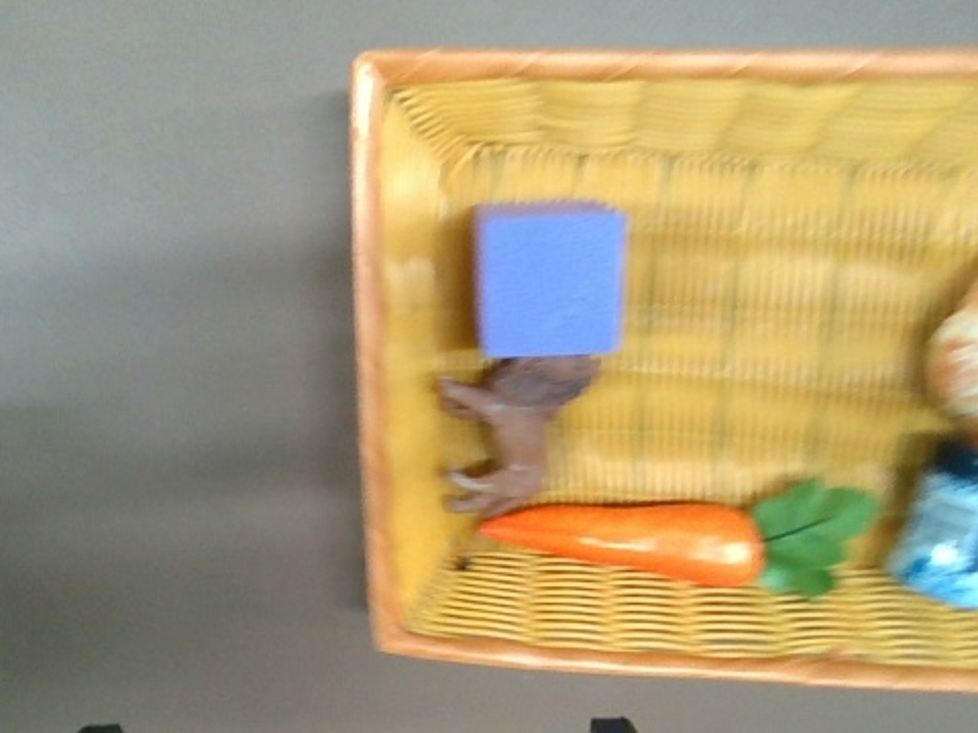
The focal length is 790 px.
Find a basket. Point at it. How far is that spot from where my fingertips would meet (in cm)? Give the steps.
Where the fingertips would meet: at (362, 732), depth ≈ 16.4 cm
Basket: at (820, 198), depth ≈ 38.1 cm
Forward = object depth − fingertip depth = 38.1 − 16.4 = 21.7 cm
Right of the fingertips ≈ 20.8 cm
Down from the fingertips ≈ -18.0 cm
Straight-line distance = √(forward² + right² + down²) = √(21.7² + 20.8² + (-18.0)²) = 35.0 cm
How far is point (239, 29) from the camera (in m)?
0.382
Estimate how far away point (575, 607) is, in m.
0.418
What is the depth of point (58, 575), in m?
0.478
